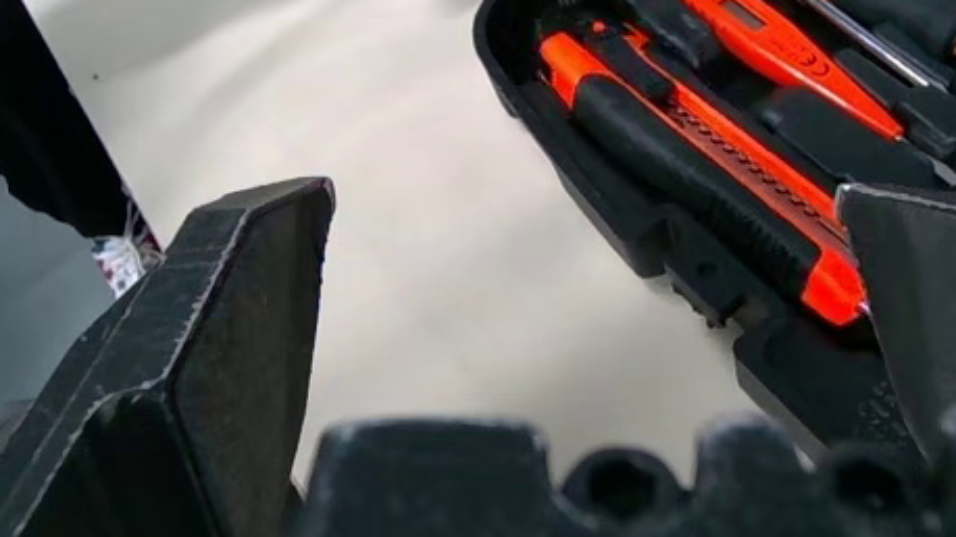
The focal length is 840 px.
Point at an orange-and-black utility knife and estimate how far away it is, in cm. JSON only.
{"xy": [659, 128], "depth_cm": 22.3}
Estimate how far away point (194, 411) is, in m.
0.062
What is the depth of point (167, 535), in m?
0.063
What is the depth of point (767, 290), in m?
0.196
